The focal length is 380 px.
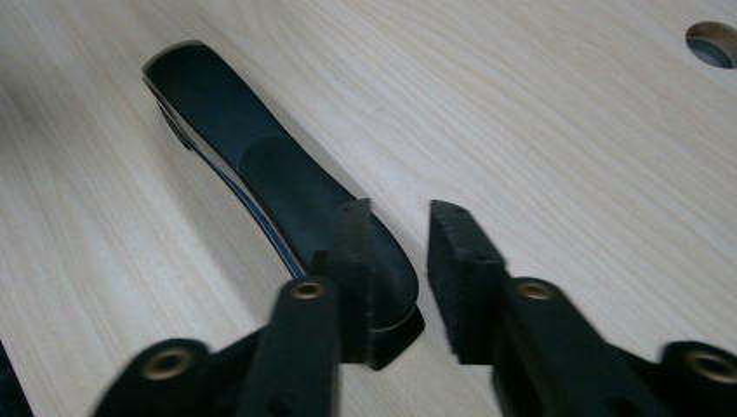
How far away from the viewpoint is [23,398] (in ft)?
0.67

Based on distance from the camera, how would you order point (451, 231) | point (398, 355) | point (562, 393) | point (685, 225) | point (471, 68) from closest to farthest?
point (562, 393) → point (451, 231) → point (398, 355) → point (685, 225) → point (471, 68)

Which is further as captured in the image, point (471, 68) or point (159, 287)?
point (471, 68)

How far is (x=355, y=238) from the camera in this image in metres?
0.09

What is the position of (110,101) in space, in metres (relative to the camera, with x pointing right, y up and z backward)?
(-0.193, 0.080, -0.281)

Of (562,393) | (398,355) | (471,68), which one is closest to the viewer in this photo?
(562,393)

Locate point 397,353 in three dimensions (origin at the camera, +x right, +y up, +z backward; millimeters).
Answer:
(16, -81, -209)

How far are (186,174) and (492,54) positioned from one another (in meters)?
0.24

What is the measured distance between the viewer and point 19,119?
275 mm

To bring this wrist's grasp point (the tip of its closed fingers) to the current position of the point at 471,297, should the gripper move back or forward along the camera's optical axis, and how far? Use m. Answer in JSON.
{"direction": "back", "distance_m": 0.037}

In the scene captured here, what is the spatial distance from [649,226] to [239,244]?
260mm

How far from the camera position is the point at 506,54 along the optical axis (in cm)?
29.4

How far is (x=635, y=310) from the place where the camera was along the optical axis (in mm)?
219

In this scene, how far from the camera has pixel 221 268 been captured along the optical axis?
9.09 inches

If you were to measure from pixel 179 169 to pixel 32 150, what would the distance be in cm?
11.0

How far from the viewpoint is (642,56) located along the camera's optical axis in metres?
0.29

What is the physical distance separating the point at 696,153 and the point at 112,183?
40.0 centimetres

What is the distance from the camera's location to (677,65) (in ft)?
0.95

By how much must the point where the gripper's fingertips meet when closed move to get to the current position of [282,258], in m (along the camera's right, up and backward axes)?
(-0.059, -0.023, -0.108)

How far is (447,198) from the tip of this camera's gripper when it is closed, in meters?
0.14

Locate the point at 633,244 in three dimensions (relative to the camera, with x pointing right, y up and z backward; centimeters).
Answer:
(16.6, -2.3, -23.4)

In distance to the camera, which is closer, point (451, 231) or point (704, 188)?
point (451, 231)

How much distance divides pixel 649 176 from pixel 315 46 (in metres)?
0.26

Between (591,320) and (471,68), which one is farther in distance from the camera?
(471,68)

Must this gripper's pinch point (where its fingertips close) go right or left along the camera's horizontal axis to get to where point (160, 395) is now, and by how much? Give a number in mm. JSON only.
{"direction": "left", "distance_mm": 38}

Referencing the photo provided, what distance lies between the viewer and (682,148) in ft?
0.85

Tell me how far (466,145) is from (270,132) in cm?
13.4
